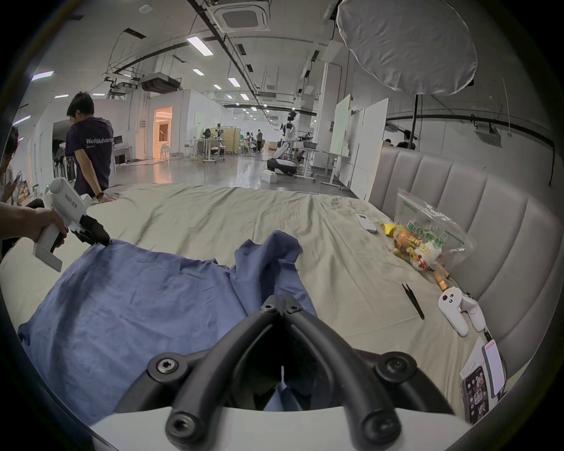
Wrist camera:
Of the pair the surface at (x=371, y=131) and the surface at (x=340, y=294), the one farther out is the surface at (x=371, y=131).
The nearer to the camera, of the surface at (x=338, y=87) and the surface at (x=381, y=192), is the surface at (x=381, y=192).
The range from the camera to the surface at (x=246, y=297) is 0.26 m.
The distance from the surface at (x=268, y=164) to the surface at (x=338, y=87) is 3.97 m.
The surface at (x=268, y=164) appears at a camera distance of 3.72 m.
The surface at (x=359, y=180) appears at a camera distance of 2.72 m.
